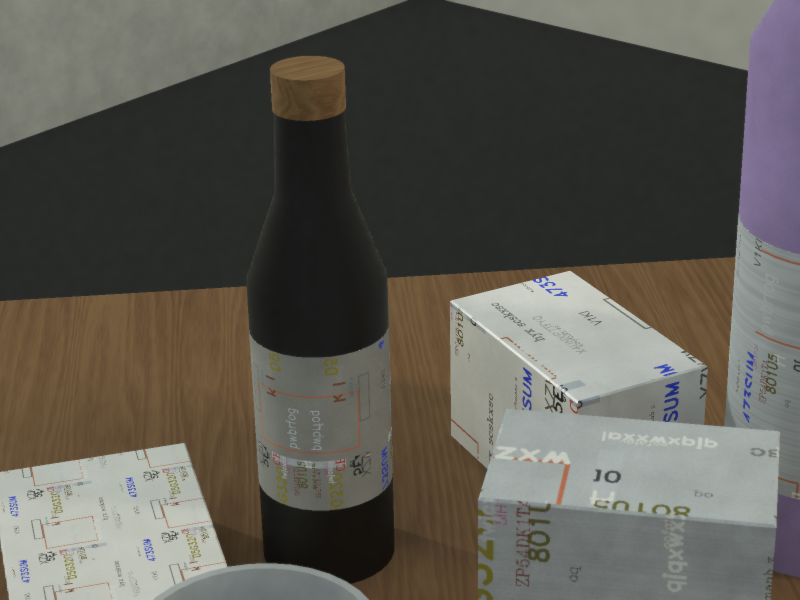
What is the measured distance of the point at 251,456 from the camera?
912 millimetres

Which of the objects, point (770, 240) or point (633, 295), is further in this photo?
point (633, 295)

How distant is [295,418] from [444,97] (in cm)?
281.0

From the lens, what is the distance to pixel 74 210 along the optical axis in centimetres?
308.6

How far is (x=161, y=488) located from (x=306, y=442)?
0.257ft

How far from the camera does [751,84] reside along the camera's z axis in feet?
2.453

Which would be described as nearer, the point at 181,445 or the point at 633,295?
the point at 181,445

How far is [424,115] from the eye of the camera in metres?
3.459

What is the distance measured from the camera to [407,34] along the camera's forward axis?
390.2 centimetres

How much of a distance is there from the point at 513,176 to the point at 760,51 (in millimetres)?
2449

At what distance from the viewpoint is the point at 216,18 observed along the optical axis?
145.09 inches

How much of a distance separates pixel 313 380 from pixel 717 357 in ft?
1.021

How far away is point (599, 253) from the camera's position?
2.888 meters

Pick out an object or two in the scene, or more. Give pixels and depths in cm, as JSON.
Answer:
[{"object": "bottle", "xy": [320, 343], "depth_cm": 75.7}]

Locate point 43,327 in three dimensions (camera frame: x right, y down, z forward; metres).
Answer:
(-0.204, 0.016, 1.045)

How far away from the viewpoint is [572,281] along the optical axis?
0.907m

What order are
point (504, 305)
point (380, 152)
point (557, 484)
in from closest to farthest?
point (557, 484)
point (504, 305)
point (380, 152)

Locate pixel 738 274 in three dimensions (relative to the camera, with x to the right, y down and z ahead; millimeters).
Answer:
(145, -11, 786)
